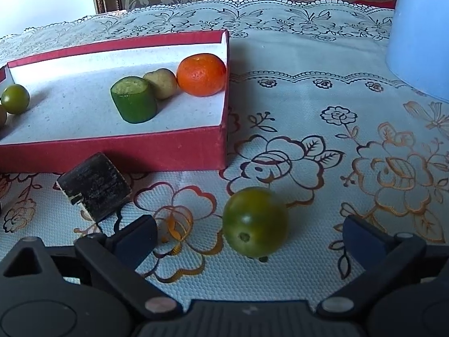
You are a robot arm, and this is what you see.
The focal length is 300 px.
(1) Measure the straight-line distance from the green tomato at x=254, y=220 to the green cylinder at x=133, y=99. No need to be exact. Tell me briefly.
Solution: Around 6 inches, point to point.
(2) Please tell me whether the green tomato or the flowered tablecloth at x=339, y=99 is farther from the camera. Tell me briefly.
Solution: The flowered tablecloth, by depth.
